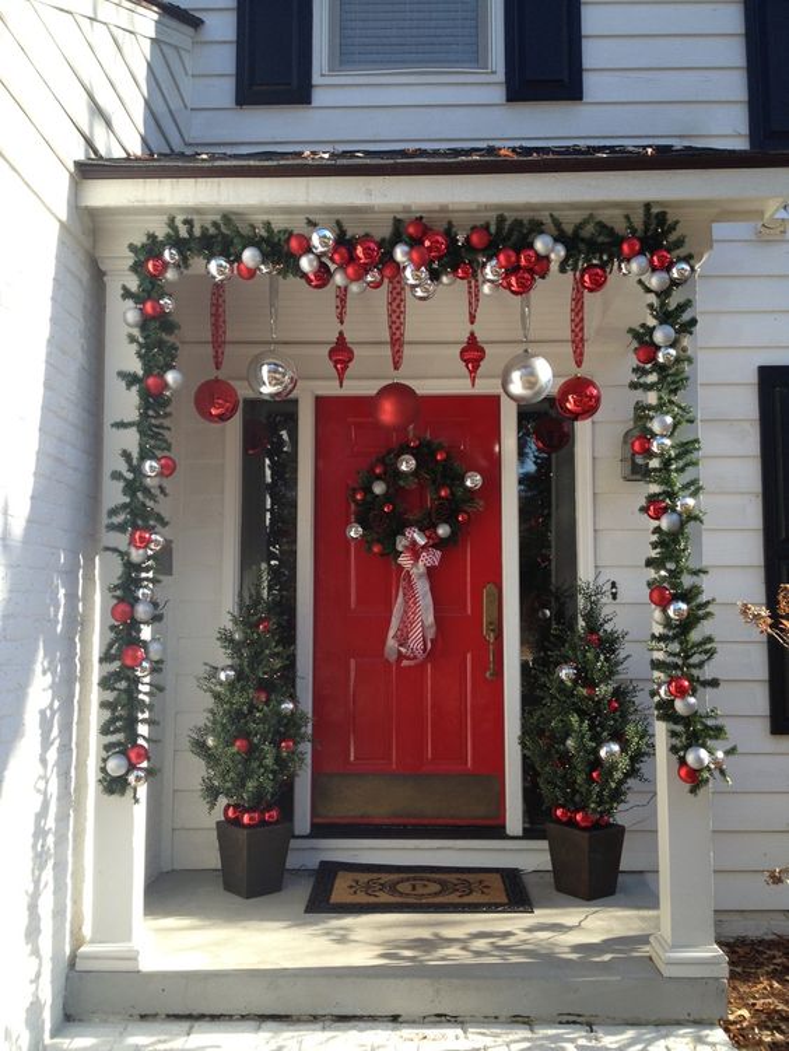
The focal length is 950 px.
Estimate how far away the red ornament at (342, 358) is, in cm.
367.4
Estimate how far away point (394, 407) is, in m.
4.035
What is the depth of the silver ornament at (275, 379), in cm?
356.1
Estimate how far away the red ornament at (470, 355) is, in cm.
365.4
